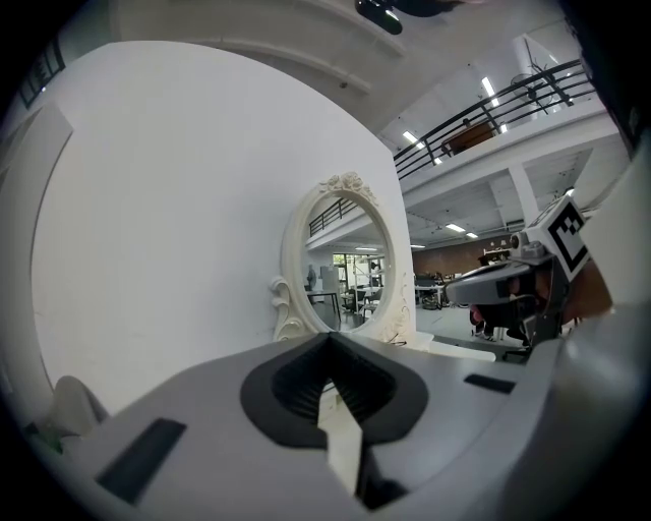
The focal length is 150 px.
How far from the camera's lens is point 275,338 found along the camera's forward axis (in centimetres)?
43.4

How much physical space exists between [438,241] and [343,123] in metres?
6.489

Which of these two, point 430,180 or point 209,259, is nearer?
point 209,259

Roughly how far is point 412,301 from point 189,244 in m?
0.991

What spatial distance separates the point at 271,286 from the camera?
451mm

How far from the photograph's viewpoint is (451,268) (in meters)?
5.062

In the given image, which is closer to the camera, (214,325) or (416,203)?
(214,325)

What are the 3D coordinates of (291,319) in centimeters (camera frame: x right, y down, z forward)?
(-10.5, 18.3, 45.0)

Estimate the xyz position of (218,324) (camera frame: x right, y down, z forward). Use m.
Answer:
(-0.310, 0.187, 0.373)

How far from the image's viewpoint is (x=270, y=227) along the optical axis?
47.1 cm

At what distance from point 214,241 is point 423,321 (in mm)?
4703

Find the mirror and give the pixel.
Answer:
[351, 275]

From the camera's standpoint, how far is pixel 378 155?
0.823 m

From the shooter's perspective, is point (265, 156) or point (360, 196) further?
point (360, 196)

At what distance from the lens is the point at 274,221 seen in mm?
478

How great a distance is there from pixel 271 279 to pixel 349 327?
0.363 meters

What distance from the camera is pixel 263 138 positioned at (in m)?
0.477

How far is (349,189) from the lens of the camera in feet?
1.937
